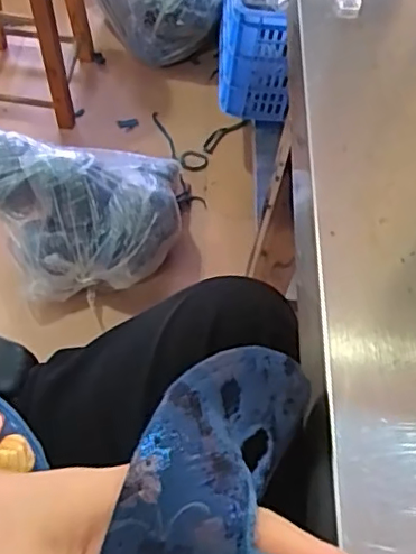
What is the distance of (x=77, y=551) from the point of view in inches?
7.87

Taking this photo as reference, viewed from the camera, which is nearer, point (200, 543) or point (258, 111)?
point (200, 543)

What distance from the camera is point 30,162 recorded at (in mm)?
1103

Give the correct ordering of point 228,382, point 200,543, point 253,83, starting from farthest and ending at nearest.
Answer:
point 253,83 → point 228,382 → point 200,543

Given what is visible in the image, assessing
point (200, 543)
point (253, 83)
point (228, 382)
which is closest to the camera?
point (200, 543)

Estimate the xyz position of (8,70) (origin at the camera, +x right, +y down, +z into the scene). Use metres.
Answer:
(-0.527, -0.547, 1.559)

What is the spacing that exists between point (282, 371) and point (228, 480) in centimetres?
8.5

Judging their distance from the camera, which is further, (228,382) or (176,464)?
(228,382)

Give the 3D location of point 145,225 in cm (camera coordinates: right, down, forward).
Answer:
(-11.8, -9.9, 113.8)

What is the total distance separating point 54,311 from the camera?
4.014ft

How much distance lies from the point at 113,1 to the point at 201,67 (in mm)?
299

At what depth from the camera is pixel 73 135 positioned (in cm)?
148.0

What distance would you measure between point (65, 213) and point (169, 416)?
0.959m

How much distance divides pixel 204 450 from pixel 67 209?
962 mm

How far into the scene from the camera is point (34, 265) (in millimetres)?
1174

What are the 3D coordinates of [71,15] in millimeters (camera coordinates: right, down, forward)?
(-346, -661, 1483)

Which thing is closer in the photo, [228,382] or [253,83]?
[228,382]

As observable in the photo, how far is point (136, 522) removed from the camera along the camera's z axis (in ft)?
0.644

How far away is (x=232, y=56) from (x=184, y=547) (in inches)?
44.79

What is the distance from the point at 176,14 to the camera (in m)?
1.448

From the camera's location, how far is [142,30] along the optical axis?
4.953 ft

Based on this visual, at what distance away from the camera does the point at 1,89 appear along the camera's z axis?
152.4 centimetres
